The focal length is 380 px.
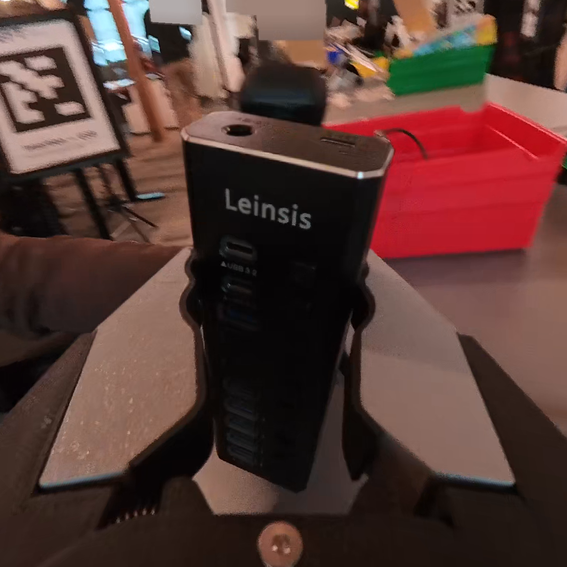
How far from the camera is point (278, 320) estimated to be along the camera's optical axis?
4.64 inches

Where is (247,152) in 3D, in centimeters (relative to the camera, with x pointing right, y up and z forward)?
(-0.9, 3.1, 9.1)

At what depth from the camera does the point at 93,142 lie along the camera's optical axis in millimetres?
783

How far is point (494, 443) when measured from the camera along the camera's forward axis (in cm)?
6.8

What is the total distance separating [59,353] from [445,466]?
0.50 metres

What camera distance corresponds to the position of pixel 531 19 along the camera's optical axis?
1.55 meters

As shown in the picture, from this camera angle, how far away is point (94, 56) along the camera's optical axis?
774mm

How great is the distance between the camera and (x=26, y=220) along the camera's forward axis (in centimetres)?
205.1

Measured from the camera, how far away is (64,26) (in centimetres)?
75.5

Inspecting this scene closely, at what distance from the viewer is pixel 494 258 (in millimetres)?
379

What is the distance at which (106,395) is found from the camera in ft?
0.24

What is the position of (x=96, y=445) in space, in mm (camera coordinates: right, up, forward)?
(-33, -28, 65)

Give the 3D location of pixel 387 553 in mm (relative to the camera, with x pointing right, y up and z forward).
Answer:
(13, -35, 49)
